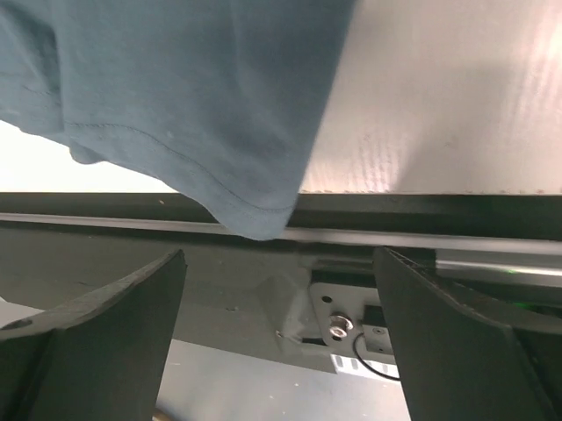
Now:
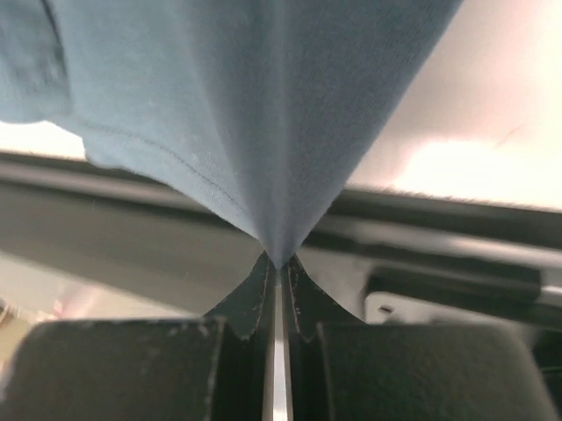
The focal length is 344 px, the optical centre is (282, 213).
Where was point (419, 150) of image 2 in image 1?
[314, 159]
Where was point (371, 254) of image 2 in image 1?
[309, 252]
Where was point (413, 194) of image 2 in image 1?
[322, 194]
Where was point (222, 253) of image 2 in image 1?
[199, 269]
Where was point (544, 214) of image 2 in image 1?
[410, 199]
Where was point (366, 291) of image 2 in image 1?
[314, 288]
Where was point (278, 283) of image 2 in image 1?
on the gripper
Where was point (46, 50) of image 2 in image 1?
[60, 113]
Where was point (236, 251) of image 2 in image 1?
[209, 264]
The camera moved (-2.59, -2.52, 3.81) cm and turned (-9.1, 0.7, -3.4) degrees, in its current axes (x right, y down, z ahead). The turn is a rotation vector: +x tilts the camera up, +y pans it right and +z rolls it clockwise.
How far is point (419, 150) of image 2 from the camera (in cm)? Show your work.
In image 1: (314, 159)
Lens distortion: small
Corrected for the turn = (314, 159) rotated by (9.1, -0.7, 3.4) degrees = (316, 103)
Shift in x = 316 - 419 = -103 px
Pixels from centre = 316 - 282 = 34 px
Depth = (focal length · move right - pixels from centre · move ahead) / shift = (344 · (-2.59) - 34 · 3.81) / (-103) = (-890.96 - 129.54) / (-103) = -1020.5 / (-103) = 9.9 cm
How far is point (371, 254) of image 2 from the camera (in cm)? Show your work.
In image 1: (309, 252)
Lens distortion: small
Corrected for the turn = (309, 252) rotated by (9.1, -0.7, 3.4) degrees = (304, 199)
Shift in x = 304 - 371 = -67 px
Pixels from centre = 304 - 282 = 22 px
Depth = (focal length · move right - pixels from centre · move ahead) / shift = (344 · (-2.59) - 22 · 3.81) / (-67) = (-890.96 - 83.82) / (-67) = -974.78 / (-67) = 14.5 cm
